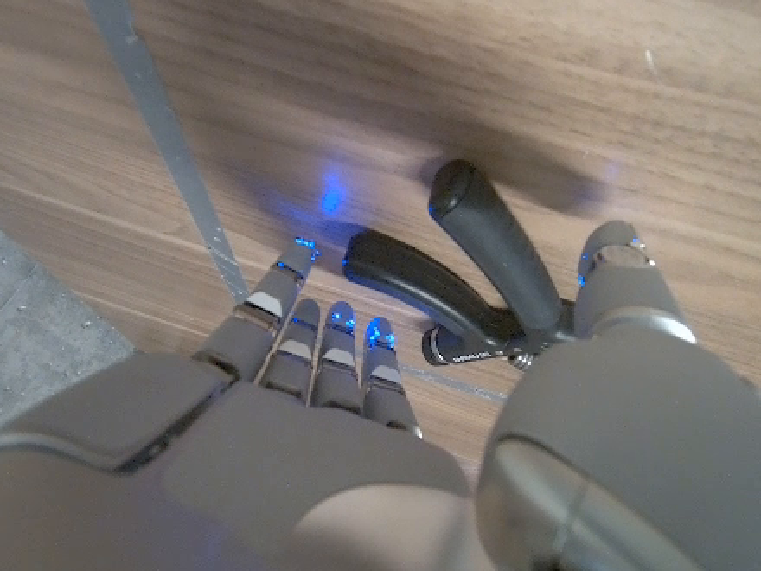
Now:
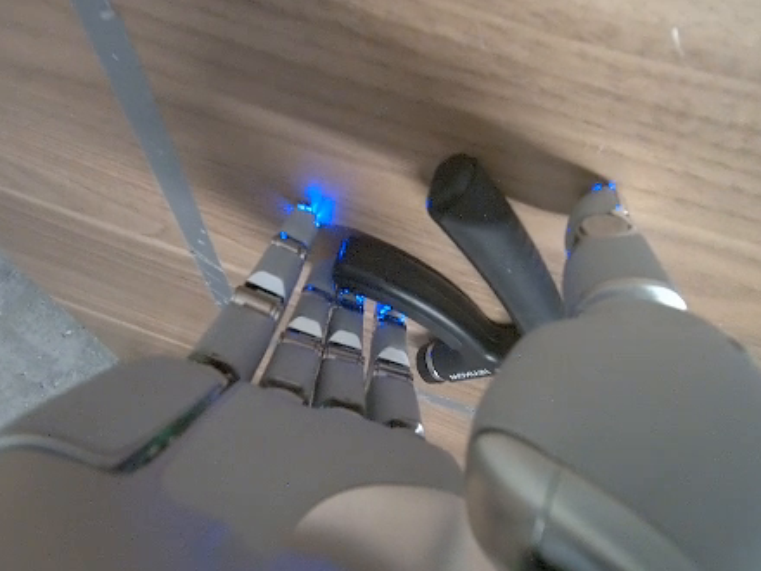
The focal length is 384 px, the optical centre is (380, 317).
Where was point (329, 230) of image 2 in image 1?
[338, 228]
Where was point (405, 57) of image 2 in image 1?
[406, 75]
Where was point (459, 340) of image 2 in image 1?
[461, 326]
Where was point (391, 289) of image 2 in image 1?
[396, 281]
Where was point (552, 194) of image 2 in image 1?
[542, 191]
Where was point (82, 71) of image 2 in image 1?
[105, 88]
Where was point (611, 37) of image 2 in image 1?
[591, 58]
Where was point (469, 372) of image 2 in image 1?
[471, 355]
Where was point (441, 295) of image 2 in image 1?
[444, 285]
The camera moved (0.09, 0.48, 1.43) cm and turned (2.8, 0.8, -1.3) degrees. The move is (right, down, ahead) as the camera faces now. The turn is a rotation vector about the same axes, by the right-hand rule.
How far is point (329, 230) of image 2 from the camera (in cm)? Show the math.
Match in image 1: (338, 228)
Lens distortion: small
Without the rotation = (338, 228) rotated by (-2.8, -0.8, 1.3) degrees = (335, 246)
Disparity in y = 246 − 230 = 16 px
Pixels from centre = 246 − 317 = -71 px
Depth = (focal length × move down − pixels from centre × move ahead) ÷ disparity = (384 × 0.48 − (-71) × 1.43) ÷ 16 = (184.32 − (-101.53)) ÷ 16 = 285.85 ÷ 16 = 17.9 cm
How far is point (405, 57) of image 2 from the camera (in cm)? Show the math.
Match in image 1: (406, 75)
Lens distortion: small, but non-square pixels can throw off triangulation
Depth ≈ 11.2 cm
